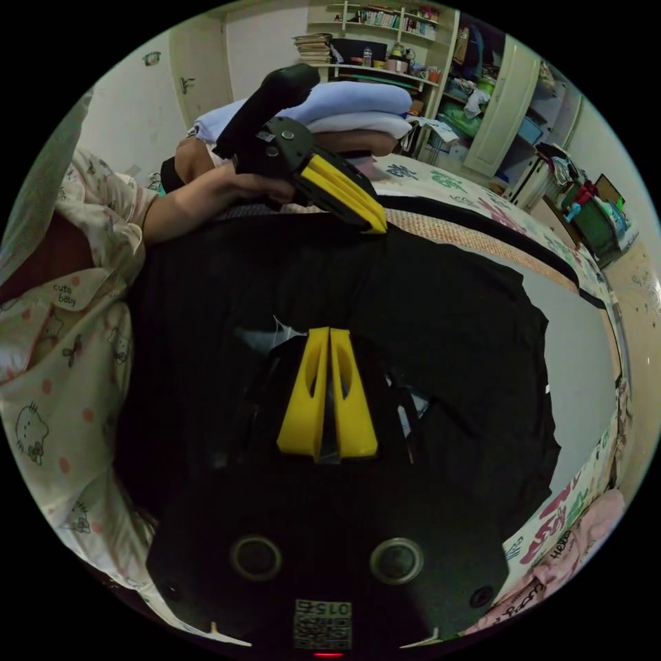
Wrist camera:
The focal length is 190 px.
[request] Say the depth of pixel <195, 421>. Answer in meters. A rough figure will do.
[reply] 0.22 m.
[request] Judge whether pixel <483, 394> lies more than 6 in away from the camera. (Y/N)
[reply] Y.
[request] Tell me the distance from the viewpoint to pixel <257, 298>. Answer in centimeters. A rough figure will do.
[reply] 28 cm.
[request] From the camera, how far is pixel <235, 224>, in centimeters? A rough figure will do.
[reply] 34 cm.
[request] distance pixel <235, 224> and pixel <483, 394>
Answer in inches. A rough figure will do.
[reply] 22 in.
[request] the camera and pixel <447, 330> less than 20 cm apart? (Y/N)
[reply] N.
